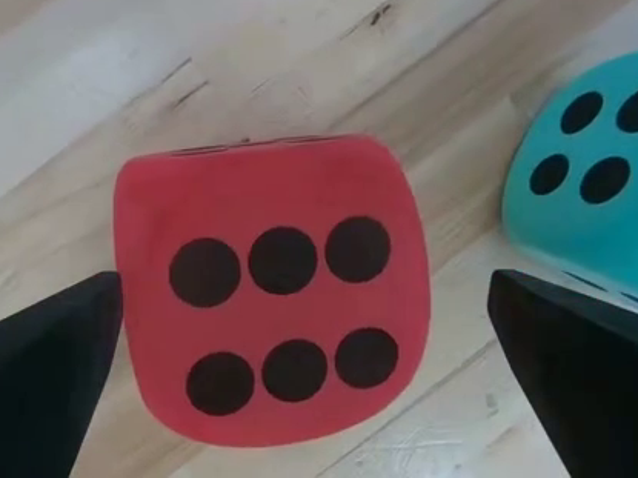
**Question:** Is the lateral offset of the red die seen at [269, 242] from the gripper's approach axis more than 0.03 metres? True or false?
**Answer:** false

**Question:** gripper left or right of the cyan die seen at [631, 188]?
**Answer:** left

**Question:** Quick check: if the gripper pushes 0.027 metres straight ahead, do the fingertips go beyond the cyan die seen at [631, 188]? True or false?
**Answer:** false

